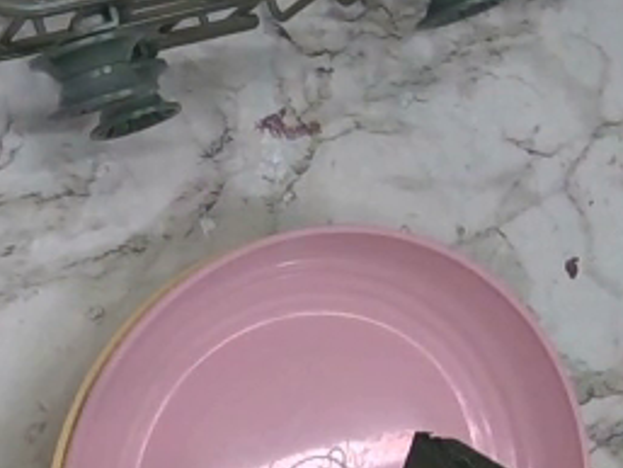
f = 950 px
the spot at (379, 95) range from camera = 39 cm
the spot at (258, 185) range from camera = 35 cm
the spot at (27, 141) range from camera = 31 cm
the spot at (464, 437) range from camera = 37 cm
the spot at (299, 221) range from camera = 36 cm
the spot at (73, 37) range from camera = 23 cm
